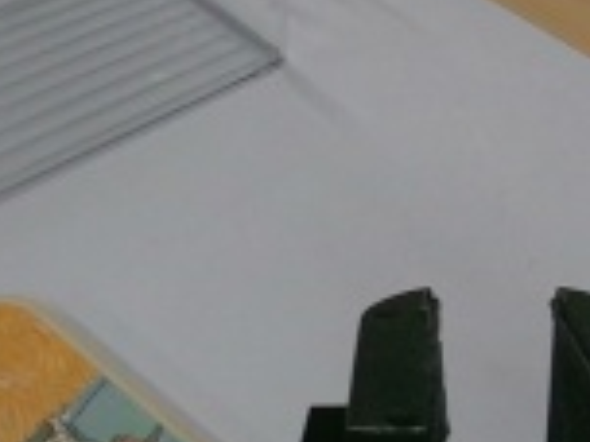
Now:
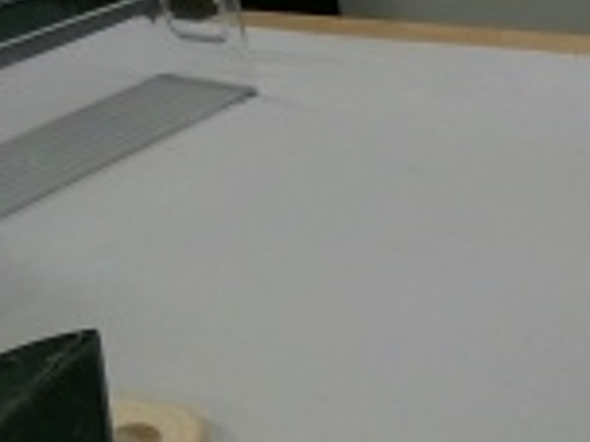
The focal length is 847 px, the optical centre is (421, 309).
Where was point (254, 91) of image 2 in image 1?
[280, 57]
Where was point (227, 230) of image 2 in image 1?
[207, 436]
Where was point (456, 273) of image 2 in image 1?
out of view
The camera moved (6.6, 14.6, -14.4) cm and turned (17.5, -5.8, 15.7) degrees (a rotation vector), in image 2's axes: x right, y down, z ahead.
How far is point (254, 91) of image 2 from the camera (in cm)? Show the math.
Same point in image 1: (280, 57)
Lens distortion: small
Without the rotation = (280, 57) rotated by (-17.5, 5.8, -15.7) degrees = (345, 355)
Disparity in y = 355 - 91 = 264 px
Pixels from centre = 355 - 309 = 46 px
Depth = (focal length · move down - pixels from centre · move ahead) / disparity = (847 · 14.6 - 46 · (-14.4)) / 264 = (12366.2 - (-662.4)) / 264 = 13028.6 / 264 = 49.4 cm
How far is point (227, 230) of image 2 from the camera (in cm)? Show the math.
Same point in image 1: (207, 436)
Lens distortion: small
Without the rotation = (207, 436) rotated by (-17.5, 5.8, -15.7) degrees = (361, 763)
Disparity in y = 763 - 230 = 533 px
Pixels from centre = 763 - 309 = 454 px
Depth = (focal length · move down - pixels from centre · move ahead) / disparity = (847 · 14.6 - 454 · (-14.4)) / 533 = (12366.2 - (-6537.6)) / 533 = 18903.8 / 533 = 35.5 cm
